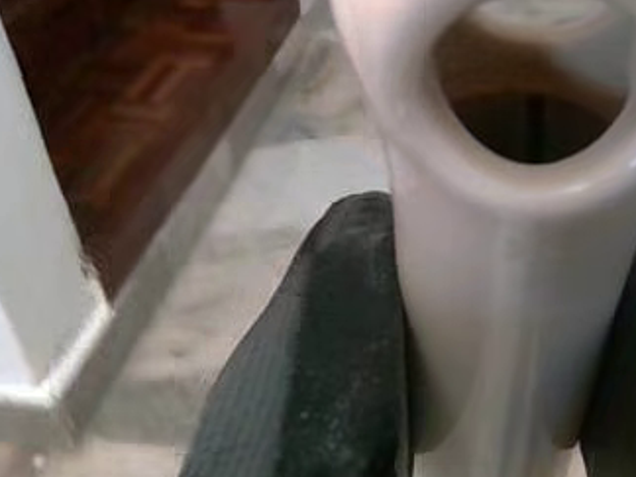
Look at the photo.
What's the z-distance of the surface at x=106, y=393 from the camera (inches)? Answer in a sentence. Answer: The surface at x=106, y=393 lies at roughly 41.1 in from the camera.
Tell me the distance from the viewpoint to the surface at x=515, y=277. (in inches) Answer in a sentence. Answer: The surface at x=515, y=277 appears at a camera distance of 2.5 in.
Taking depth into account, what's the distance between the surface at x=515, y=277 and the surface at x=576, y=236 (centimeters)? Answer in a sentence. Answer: The surface at x=515, y=277 and the surface at x=576, y=236 are 0.6 cm apart.
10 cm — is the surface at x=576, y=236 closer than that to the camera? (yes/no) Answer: Yes
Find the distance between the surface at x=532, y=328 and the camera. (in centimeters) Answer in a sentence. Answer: The range from the camera to the surface at x=532, y=328 is 6.7 cm.
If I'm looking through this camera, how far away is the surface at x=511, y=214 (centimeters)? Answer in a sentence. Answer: The range from the camera to the surface at x=511, y=214 is 5.9 cm.
